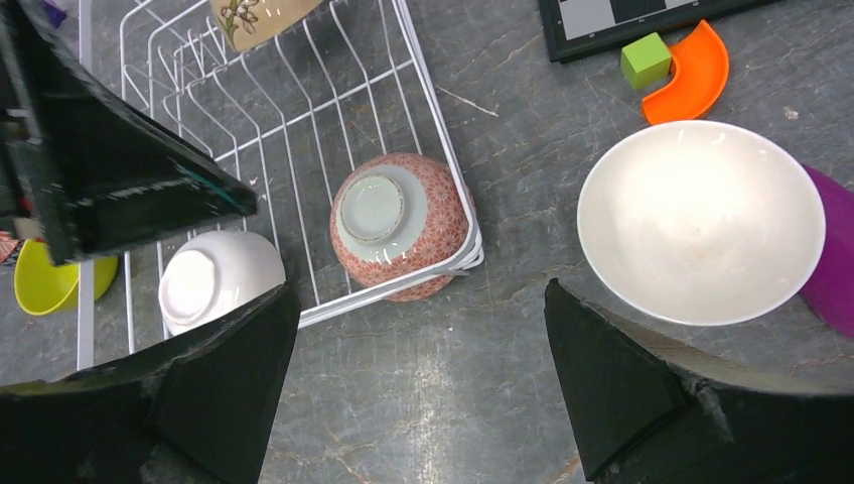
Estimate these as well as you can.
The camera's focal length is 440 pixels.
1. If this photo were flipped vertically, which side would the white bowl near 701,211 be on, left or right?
right
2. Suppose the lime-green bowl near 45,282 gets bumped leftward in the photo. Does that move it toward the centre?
no
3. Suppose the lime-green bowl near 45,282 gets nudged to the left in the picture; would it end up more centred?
no
